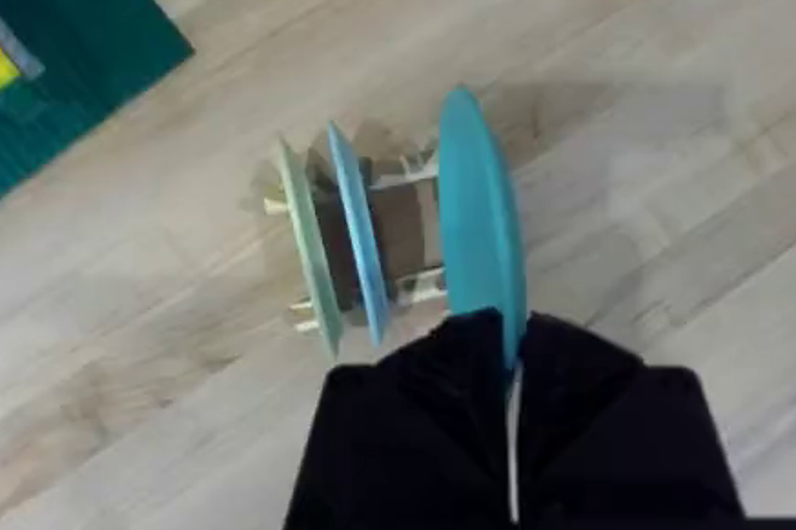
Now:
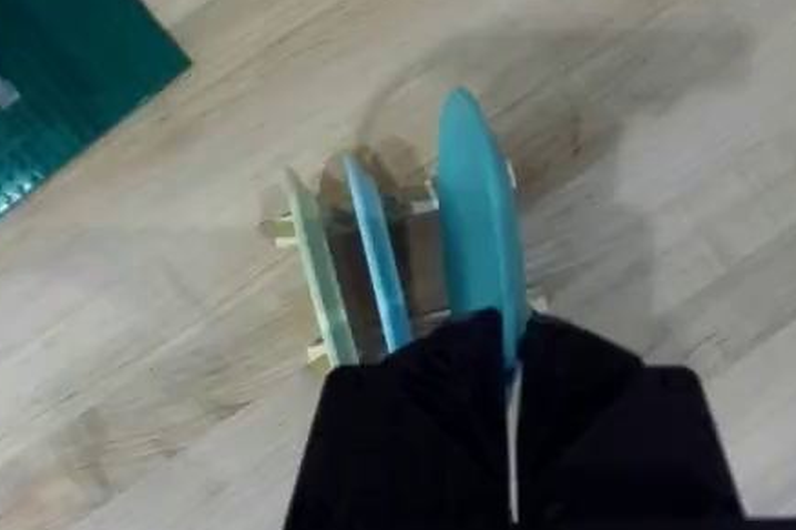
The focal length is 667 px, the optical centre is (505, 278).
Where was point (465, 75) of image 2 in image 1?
[439, 65]
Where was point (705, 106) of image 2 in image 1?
[653, 96]
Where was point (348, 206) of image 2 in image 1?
[331, 179]
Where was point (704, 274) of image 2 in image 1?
[652, 245]
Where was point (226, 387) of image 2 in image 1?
[217, 342]
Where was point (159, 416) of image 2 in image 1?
[155, 368]
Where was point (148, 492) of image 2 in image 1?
[142, 439]
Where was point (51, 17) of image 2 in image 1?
[71, 8]
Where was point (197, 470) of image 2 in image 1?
[188, 419]
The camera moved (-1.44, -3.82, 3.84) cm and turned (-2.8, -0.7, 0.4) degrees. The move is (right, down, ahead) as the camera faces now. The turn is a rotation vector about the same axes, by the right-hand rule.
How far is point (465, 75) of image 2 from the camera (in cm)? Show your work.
Same point in image 1: (439, 65)
Lens distortion: small
With the camera's turn undone = (439, 65) rotated by (2.8, 0.7, -0.4) degrees = (445, 29)
Parallax in y = 29 - 75 = -46 px
Pixels from centre = 29 - 278 = -249 px
Depth = (focal length * move down - pixels from centre * move ahead) / parallax = (667 * (-3.82) - (-249) * 3.84) / (-46) = (-2547.94 - (-956.16)) / (-46) = -1591.78 / (-46) = 34.6 cm
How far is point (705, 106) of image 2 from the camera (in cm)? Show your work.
Same point in image 1: (653, 96)
Lens distortion: small
With the camera's turn undone = (653, 96) rotated by (2.8, 0.7, -0.4) degrees = (662, 59)
Parallax in y = 59 - 106 = -47 px
Pixels from centre = 59 - 278 = -219 px
Depth = (focal length * move down - pixels from centre * move ahead) / parallax = (667 * (-3.82) - (-219) * 3.84) / (-47) = (-2547.94 - (-840.96)) / (-47) = -1706.98 / (-47) = 36.3 cm
